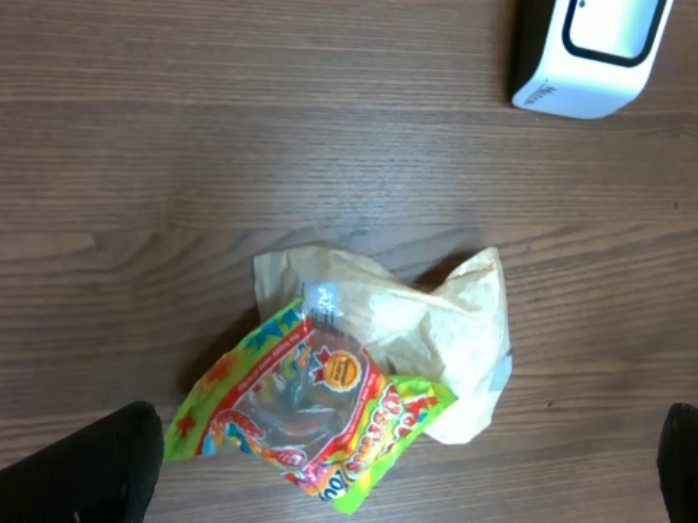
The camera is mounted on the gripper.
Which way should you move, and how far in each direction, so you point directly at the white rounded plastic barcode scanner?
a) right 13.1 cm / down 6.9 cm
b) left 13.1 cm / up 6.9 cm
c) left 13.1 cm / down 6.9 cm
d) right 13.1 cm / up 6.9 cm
d) right 13.1 cm / up 6.9 cm
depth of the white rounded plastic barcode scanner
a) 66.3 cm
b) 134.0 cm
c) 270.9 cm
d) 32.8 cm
d) 32.8 cm
